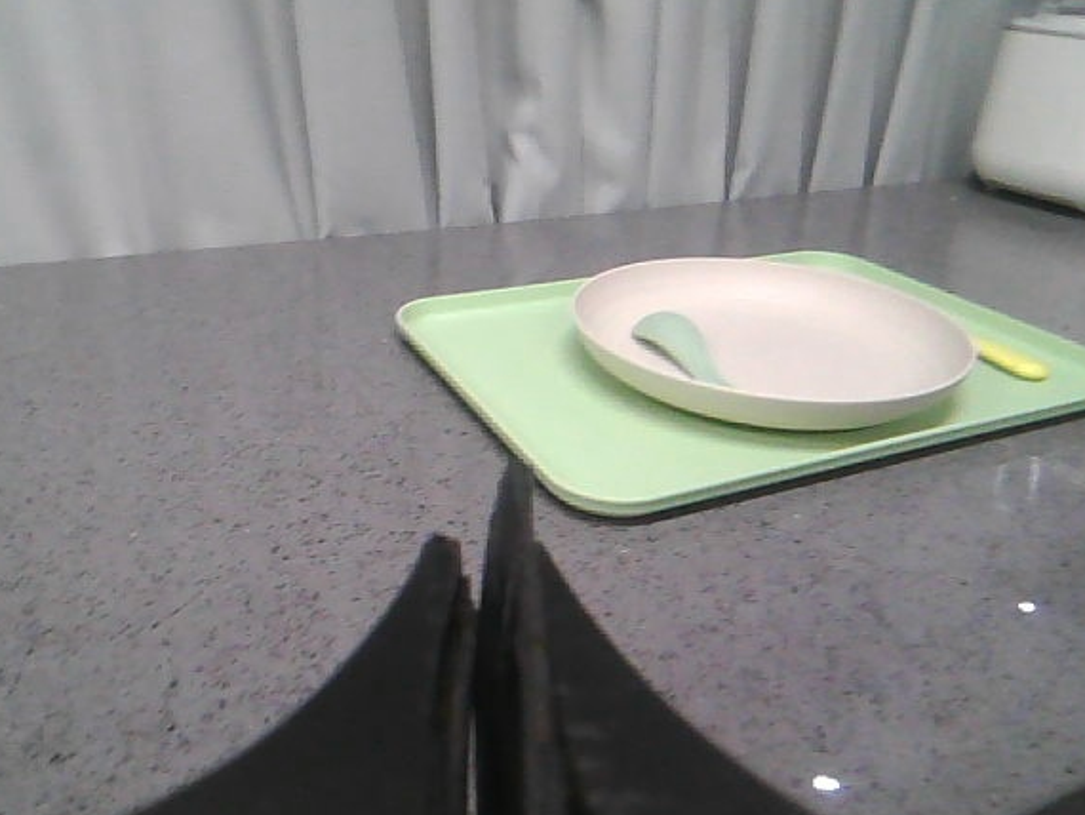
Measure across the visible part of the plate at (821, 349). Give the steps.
Physical size ≈ 20.9 cm
Edges: (575, 317), (968, 371)
Size in pixels = √((968 - 575)² + (371 - 317)²) = 397 px
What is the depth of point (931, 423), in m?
0.493
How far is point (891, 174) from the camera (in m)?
1.021
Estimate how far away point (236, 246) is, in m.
0.753
